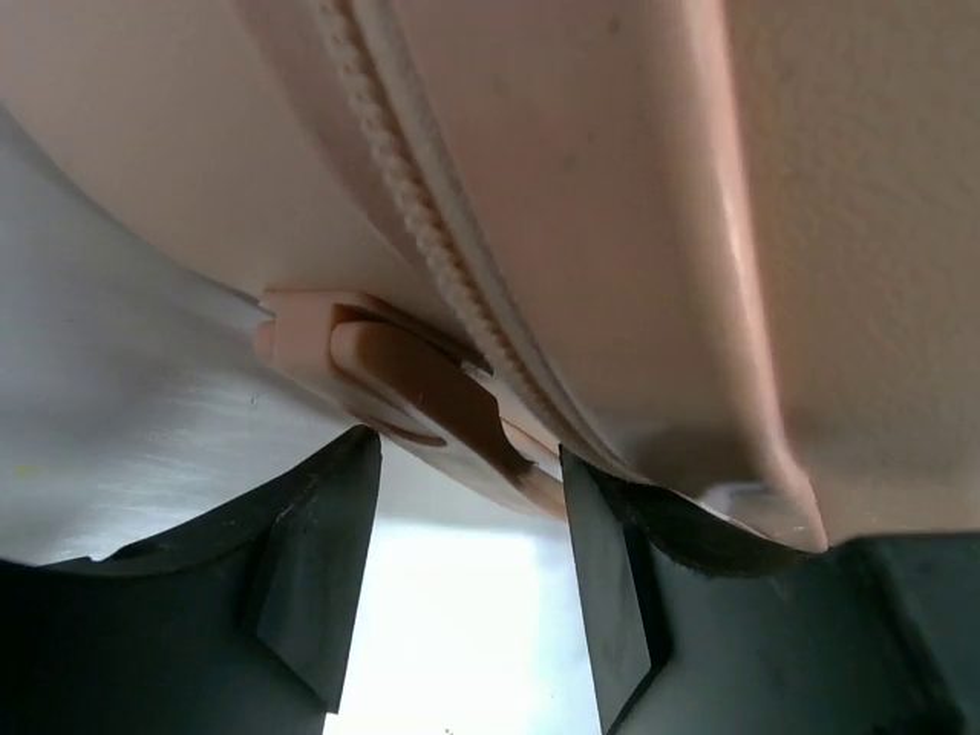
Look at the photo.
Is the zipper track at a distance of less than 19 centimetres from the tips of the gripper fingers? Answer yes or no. yes
